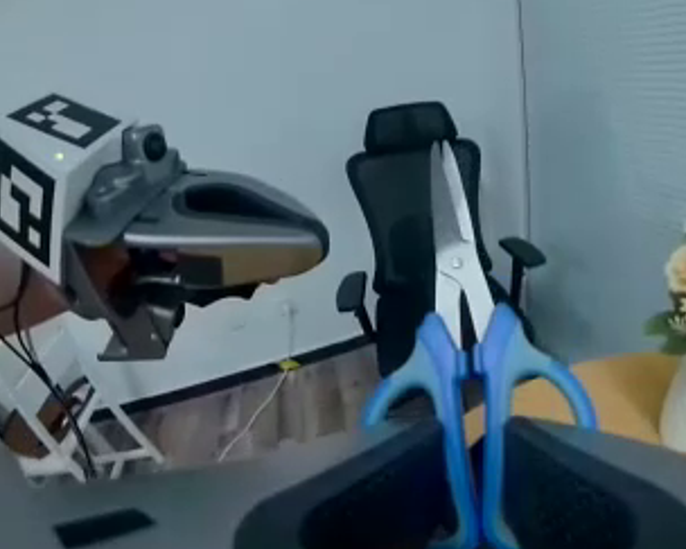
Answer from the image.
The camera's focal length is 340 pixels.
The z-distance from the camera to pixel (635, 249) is 0.73 m.
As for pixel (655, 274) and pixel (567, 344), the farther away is pixel (567, 344).
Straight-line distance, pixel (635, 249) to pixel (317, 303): 1.28 m.
